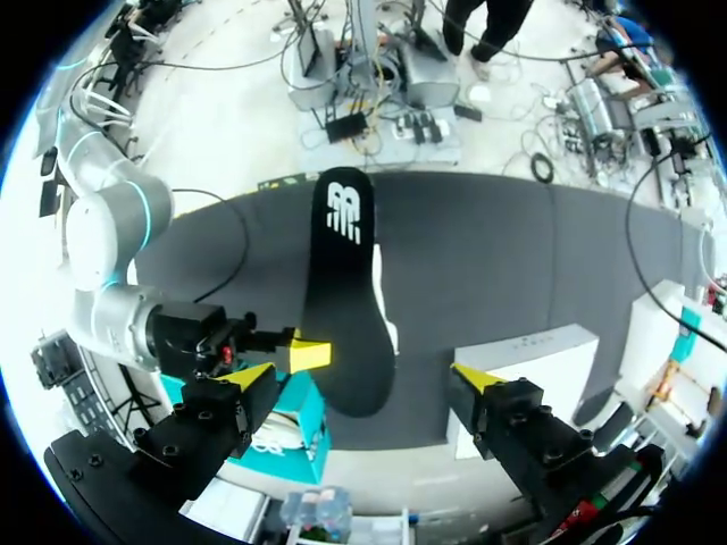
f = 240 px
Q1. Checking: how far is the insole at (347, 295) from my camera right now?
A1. About 0.213 m.

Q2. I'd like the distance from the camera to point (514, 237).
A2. About 0.434 m.

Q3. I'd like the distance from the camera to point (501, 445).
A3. About 0.053 m.

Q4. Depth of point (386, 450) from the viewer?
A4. About 0.565 m.

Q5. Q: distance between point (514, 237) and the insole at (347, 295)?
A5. About 0.412 m.

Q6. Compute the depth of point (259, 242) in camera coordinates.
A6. About 0.475 m.

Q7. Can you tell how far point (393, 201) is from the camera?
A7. About 0.441 m.

